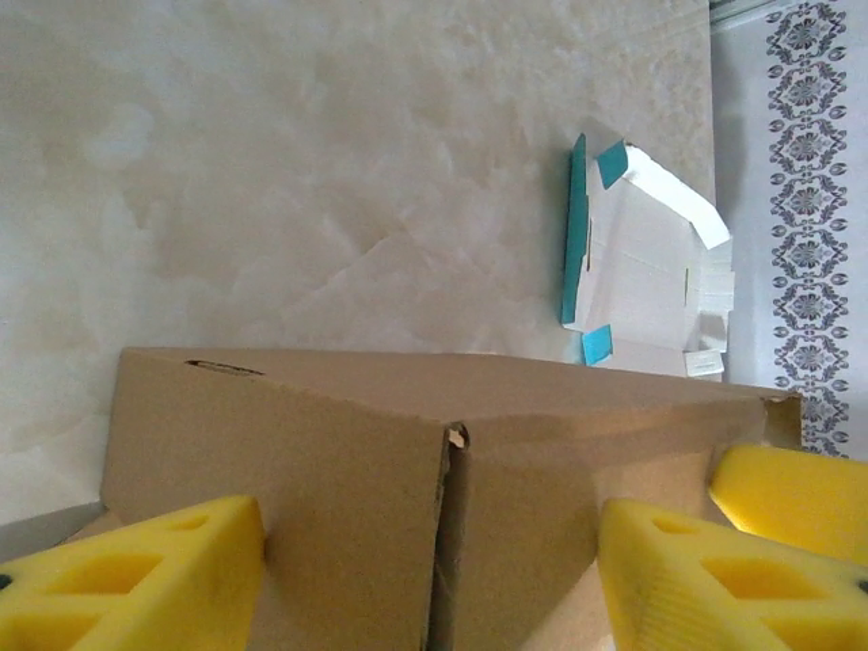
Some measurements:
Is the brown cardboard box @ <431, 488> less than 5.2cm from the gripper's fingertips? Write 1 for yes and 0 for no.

1

